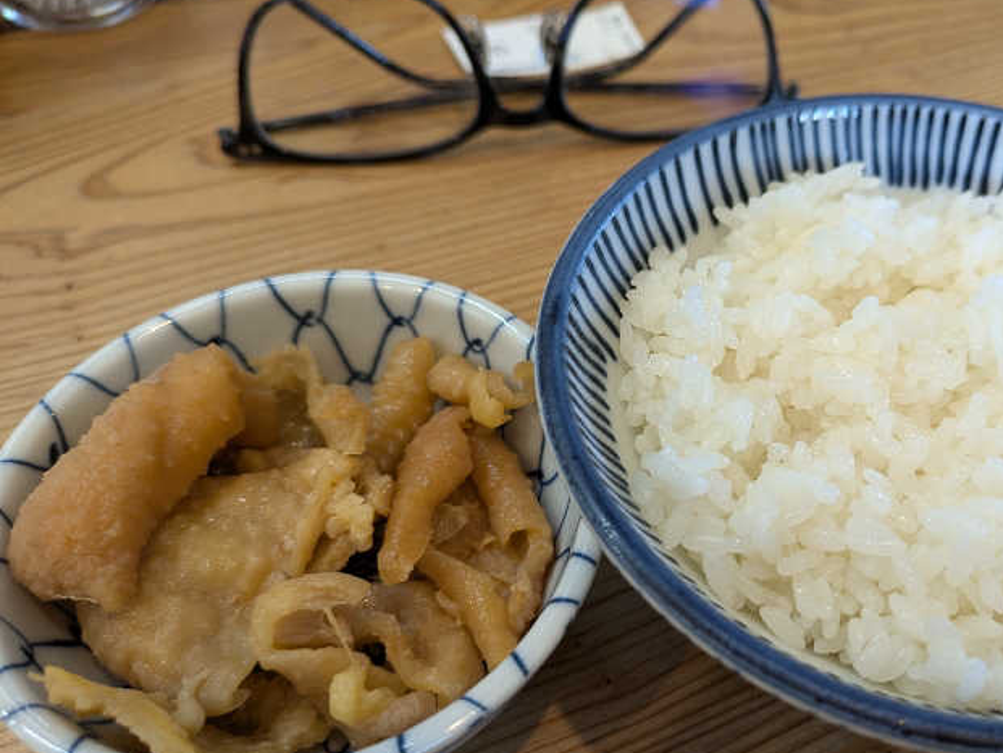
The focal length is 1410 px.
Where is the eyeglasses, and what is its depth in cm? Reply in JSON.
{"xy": [453, 91], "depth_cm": 35.3}
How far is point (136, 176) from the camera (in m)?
0.327
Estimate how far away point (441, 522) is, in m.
0.246
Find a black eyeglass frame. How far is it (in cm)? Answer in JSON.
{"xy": [480, 79], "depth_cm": 33.3}
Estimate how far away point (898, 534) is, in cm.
23.2
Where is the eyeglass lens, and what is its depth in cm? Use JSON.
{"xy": [357, 76], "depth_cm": 35.8}
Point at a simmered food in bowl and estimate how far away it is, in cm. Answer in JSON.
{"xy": [286, 551], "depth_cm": 23.7}
